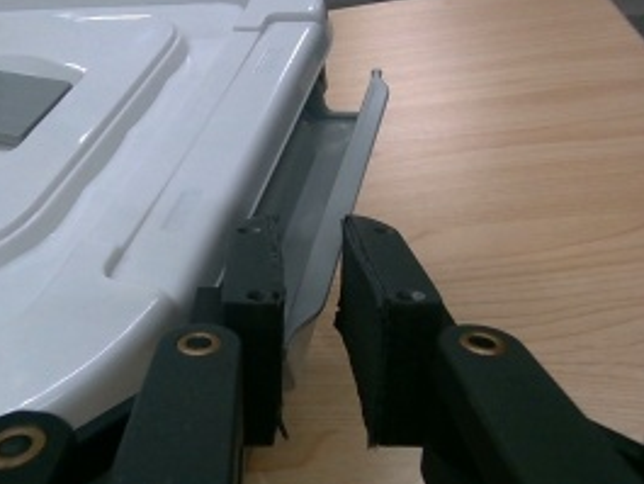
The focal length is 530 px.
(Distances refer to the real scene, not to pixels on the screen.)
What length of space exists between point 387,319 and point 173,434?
0.034m

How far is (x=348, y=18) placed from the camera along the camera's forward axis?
411 millimetres

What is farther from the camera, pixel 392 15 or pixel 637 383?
pixel 392 15

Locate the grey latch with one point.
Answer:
[334, 212]

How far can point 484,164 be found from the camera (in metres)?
0.287

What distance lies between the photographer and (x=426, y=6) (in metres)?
0.407

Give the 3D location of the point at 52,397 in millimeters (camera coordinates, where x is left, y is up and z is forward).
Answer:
(41, -24, 76)

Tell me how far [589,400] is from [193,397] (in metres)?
0.184

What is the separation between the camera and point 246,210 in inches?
4.55

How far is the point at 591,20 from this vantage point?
1.195ft

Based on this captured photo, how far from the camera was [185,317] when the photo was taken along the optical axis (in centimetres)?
9.1

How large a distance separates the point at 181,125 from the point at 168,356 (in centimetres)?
9.1

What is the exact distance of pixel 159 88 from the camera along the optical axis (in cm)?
17.0

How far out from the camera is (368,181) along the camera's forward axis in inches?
11.37

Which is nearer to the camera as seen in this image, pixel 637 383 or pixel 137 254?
pixel 137 254

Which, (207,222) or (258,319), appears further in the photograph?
(207,222)

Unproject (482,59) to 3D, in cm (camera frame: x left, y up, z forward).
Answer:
(-10.2, 11.8, 35.1)

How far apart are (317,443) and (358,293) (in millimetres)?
132
